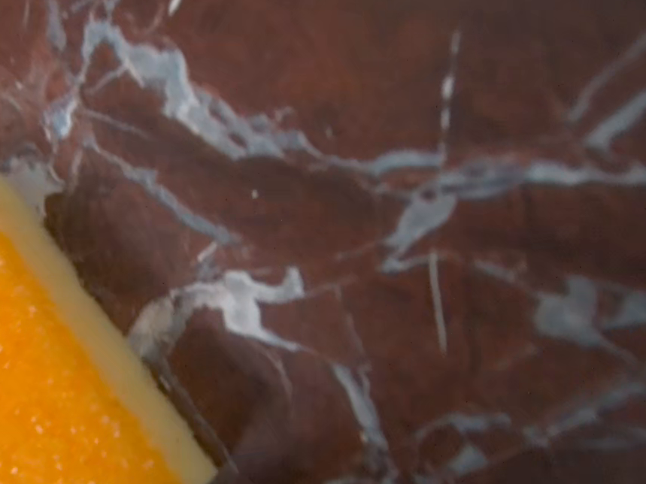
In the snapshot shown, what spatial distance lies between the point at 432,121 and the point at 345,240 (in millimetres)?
21

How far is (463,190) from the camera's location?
8.8 cm

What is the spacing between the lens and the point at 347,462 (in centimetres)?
8.9

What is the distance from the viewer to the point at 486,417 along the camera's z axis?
0.088 m

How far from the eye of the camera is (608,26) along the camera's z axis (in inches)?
3.43

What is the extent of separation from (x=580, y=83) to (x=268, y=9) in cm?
4.6

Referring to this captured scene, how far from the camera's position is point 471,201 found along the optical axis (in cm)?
8.8

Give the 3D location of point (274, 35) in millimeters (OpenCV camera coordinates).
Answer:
(-9, -32, 90)

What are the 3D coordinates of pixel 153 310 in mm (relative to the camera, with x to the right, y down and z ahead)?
(-31, 12, 91)

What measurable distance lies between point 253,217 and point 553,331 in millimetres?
46

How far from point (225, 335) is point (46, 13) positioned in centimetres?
7.0

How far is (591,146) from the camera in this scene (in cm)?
8.7

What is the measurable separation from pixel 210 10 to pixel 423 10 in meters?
0.034

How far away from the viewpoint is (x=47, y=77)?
9.2 cm

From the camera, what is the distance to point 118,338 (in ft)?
0.287

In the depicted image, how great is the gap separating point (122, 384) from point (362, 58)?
0.063 metres

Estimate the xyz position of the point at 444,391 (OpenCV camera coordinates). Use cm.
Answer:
(1.7, 2.2, 8.8)

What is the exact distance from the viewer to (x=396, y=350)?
89mm
